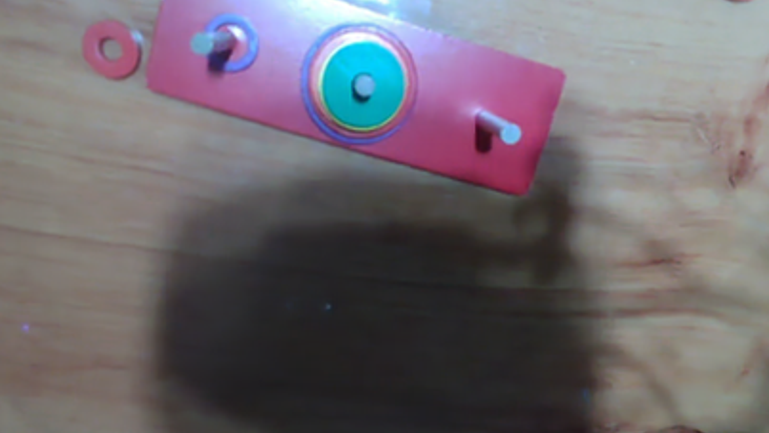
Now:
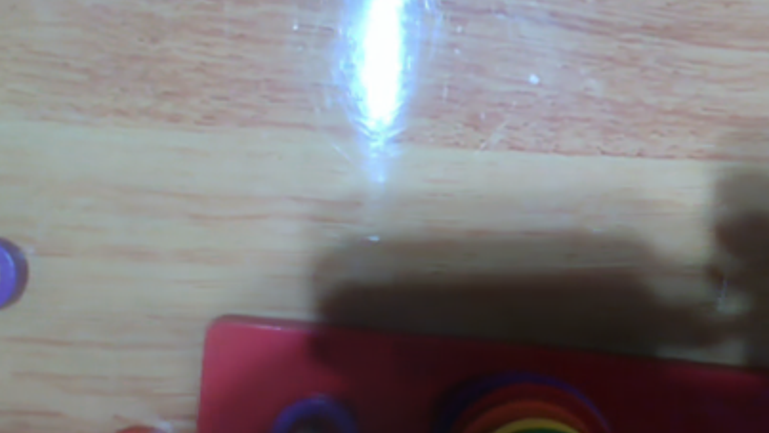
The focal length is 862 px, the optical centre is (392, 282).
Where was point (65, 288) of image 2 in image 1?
out of view
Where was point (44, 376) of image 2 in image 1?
out of view
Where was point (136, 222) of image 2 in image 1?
out of view
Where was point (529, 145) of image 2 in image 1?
out of view
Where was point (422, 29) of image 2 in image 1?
out of view
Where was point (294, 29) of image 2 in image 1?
out of view
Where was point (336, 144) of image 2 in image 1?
out of view
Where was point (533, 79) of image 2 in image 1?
out of view
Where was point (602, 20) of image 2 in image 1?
out of view
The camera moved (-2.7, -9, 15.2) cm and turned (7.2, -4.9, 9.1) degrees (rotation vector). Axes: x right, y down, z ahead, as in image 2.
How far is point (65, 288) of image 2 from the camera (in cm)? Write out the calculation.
Match in image 1: out of view, so can't triangulate
Depth by eye ≈ 24.5 cm
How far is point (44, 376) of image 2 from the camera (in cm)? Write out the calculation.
Match in image 1: out of view, so can't triangulate
Depth by eye ≈ 24.8 cm
